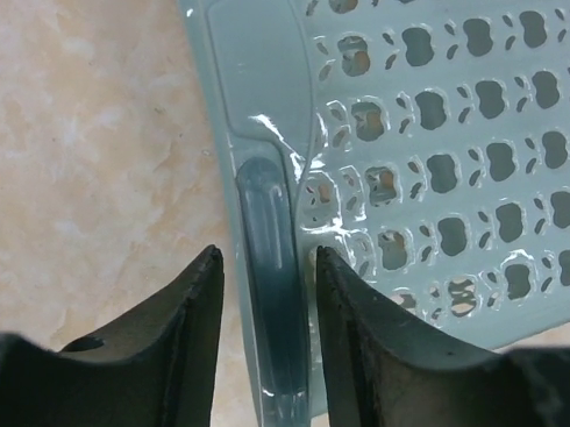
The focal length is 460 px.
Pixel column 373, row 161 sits fifteen centimetres from the camera.
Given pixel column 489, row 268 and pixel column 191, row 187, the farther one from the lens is pixel column 191, row 187.
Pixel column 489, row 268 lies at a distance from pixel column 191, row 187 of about twenty-two centimetres.
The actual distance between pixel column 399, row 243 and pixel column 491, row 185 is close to four centimetres.
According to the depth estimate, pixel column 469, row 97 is sixteen centimetres from the camera.
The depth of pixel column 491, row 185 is sixteen centimetres.
